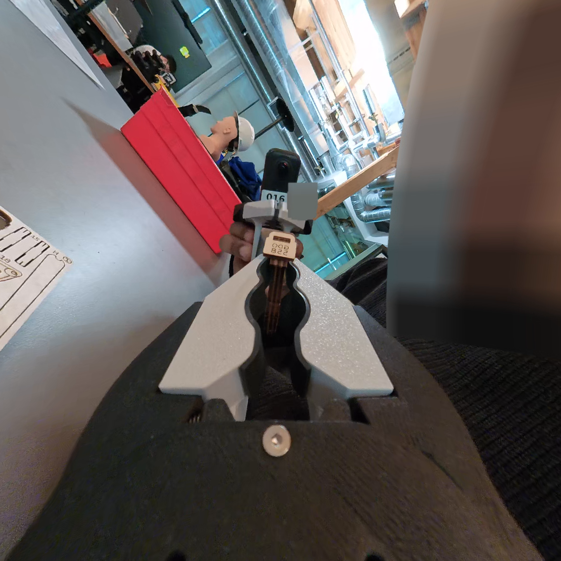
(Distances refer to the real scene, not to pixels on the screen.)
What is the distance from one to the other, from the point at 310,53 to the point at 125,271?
5606mm

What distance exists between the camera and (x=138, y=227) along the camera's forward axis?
0.251 meters

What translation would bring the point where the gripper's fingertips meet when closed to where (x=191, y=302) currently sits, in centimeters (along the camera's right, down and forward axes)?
(-9.8, 3.8, 10.7)

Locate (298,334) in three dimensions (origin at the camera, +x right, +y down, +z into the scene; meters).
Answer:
(0.006, 0.019, 0.081)

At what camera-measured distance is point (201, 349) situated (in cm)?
7.5

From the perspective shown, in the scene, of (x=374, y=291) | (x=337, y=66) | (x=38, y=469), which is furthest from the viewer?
(x=337, y=66)

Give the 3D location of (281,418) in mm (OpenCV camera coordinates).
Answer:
(1, 123, 211)

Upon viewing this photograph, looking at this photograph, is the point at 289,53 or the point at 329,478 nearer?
the point at 329,478

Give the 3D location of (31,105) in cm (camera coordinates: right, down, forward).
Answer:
(-22.1, -15.6, 20.9)

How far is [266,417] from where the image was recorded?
8.32 inches

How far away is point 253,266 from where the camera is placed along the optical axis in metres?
0.118

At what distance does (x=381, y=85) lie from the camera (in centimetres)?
233.3

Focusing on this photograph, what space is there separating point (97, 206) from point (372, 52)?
303.7 cm

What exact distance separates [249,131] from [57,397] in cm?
200.3

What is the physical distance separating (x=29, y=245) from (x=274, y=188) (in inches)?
9.62

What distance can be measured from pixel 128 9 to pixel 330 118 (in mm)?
3151

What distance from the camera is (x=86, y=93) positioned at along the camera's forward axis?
0.365 metres

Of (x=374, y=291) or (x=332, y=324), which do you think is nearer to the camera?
(x=332, y=324)

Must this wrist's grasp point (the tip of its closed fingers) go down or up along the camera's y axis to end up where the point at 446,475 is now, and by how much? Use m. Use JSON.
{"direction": "down", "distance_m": 0.052}

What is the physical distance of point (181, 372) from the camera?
68 millimetres

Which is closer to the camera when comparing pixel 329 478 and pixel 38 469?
pixel 329 478

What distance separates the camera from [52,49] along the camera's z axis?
34.6cm

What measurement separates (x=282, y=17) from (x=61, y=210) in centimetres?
542.6

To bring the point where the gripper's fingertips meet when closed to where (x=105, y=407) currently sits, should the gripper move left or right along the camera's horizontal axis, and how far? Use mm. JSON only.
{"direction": "left", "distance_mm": 44}

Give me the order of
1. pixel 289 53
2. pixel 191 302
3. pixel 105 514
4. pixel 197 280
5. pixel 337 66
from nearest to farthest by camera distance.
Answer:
pixel 105 514
pixel 191 302
pixel 197 280
pixel 337 66
pixel 289 53

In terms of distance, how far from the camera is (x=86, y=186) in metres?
0.211

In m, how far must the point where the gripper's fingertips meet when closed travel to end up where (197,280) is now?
0.198
